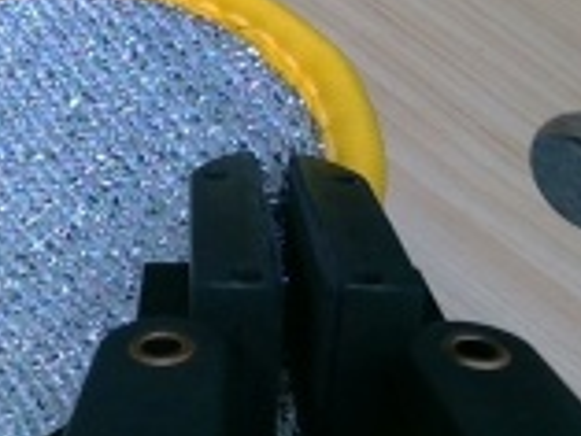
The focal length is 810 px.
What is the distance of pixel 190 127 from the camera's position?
12.2 centimetres

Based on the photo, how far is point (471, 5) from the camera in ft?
1.062

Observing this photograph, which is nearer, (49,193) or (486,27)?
(49,193)

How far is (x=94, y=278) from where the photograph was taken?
11.5 centimetres

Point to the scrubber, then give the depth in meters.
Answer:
(16, 234), 0.119 meters

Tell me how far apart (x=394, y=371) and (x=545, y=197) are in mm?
232

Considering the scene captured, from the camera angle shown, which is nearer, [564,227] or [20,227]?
[20,227]

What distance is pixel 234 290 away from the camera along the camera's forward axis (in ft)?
0.254

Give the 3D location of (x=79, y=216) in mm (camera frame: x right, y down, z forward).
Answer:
(-32, 0, 119)

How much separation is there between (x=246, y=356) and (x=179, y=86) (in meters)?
0.059

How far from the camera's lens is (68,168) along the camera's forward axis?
0.122 meters

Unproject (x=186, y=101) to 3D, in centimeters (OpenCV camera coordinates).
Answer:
(-1.6, -1.8, 12.4)

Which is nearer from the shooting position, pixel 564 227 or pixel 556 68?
pixel 564 227

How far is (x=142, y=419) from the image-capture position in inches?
2.48

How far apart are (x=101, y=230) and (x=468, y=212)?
0.189 m

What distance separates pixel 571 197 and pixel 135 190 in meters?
0.219

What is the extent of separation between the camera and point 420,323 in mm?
79

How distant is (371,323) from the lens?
0.255 ft
